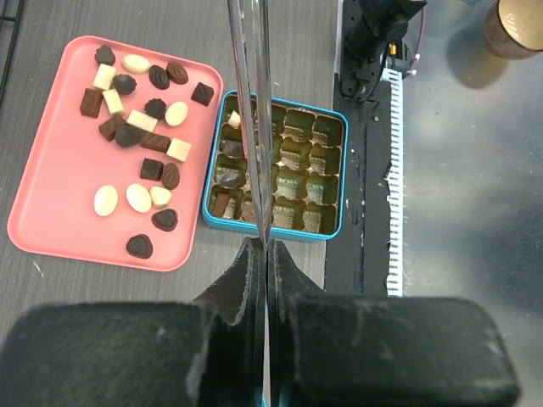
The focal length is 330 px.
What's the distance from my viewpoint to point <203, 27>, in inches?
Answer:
About 20.4 inches
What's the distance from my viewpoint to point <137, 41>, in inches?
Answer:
About 19.3 inches
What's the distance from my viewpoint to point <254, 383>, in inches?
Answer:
About 2.8 inches
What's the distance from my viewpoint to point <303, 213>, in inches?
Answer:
About 18.3 inches
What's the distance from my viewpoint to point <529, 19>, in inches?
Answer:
About 23.0 inches
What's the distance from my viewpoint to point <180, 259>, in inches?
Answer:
About 17.4 inches
